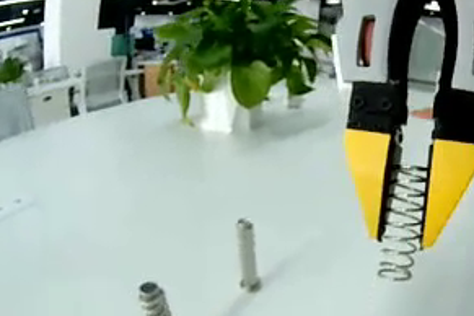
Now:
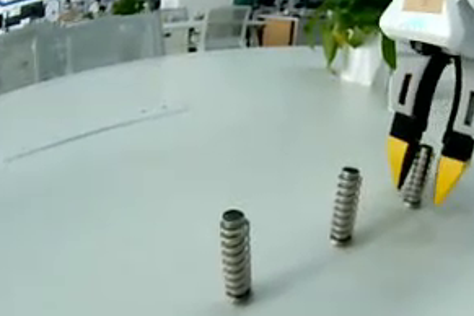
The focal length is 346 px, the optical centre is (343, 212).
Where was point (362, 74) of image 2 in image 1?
[220, 120]
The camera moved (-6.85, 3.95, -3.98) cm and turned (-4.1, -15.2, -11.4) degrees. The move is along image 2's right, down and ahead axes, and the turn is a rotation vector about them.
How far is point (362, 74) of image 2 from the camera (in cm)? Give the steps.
In image 1: (220, 120)
Lens distortion: too large to triangulate
Depth ≈ 70.8 cm
